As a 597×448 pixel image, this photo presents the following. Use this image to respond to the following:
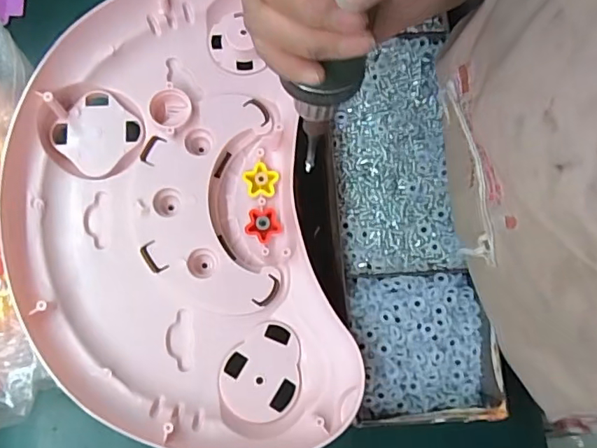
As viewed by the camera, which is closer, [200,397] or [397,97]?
[200,397]

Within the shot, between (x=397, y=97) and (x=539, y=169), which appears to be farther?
(x=397, y=97)

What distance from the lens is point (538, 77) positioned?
233 mm

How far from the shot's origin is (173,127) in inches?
14.31

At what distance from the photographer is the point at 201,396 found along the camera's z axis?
1.109 ft

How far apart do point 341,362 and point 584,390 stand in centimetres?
13.5

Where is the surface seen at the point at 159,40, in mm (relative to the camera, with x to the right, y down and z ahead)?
(-107, -140, 388)

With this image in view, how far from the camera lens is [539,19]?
0.231 m

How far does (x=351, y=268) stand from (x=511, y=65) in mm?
172

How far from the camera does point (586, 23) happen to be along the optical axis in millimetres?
213

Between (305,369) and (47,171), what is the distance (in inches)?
8.89

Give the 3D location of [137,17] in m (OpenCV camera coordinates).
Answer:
(-0.120, -0.154, 0.377)

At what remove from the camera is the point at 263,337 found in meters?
0.352

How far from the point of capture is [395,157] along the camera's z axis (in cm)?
38.9

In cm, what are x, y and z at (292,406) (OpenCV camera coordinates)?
(-0.4, 12.1, 34.2)

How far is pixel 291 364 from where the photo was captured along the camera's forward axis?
0.350 m

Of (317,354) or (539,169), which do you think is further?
(317,354)

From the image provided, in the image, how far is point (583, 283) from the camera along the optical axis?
22.2 centimetres

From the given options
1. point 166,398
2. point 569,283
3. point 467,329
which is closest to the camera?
point 569,283

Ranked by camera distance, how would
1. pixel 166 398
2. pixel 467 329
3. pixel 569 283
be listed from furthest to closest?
pixel 467 329
pixel 166 398
pixel 569 283

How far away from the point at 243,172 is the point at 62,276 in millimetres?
148

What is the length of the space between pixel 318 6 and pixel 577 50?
10.9cm

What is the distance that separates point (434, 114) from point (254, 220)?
15.9cm
